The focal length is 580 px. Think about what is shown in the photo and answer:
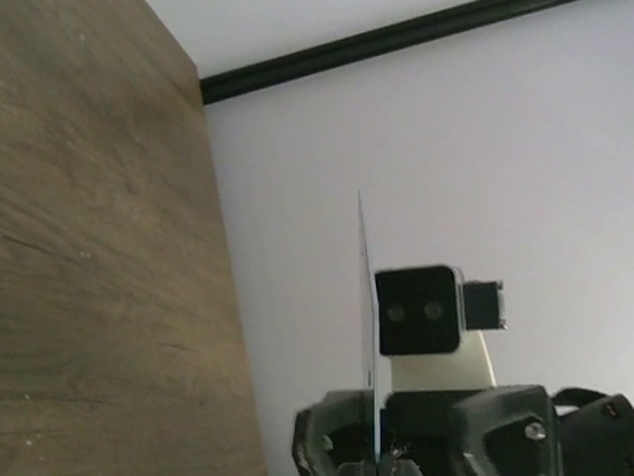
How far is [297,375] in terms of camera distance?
0.79m

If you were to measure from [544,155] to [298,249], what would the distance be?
0.38 meters

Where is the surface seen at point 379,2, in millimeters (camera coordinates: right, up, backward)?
(92, 337, -851)

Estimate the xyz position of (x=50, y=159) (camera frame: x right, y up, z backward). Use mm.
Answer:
(-199, 58, -461)

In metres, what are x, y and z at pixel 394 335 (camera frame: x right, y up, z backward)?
(0.036, -0.045, -0.263)

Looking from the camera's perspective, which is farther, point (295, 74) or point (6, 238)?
point (295, 74)

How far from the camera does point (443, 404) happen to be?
0.786 feet

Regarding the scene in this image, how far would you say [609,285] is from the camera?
0.73 meters

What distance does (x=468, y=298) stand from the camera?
0.853 ft

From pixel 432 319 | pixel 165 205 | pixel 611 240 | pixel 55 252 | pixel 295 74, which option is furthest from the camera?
pixel 295 74

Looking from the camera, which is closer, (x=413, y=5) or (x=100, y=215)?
(x=100, y=215)

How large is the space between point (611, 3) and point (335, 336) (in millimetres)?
641

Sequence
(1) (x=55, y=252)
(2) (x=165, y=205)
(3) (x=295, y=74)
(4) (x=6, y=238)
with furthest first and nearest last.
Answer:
(3) (x=295, y=74), (2) (x=165, y=205), (1) (x=55, y=252), (4) (x=6, y=238)

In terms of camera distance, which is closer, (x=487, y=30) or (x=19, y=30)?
(x=19, y=30)

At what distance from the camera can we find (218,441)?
60.2 centimetres

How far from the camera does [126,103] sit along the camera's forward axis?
0.62m

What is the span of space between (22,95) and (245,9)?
0.44m

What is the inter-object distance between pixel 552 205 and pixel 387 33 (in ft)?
1.19

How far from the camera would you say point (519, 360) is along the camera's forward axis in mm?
733

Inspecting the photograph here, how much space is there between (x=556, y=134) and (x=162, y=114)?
0.53 m

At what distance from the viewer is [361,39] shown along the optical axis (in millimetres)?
905

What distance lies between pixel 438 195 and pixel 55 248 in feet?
1.77

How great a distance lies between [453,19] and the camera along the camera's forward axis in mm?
881
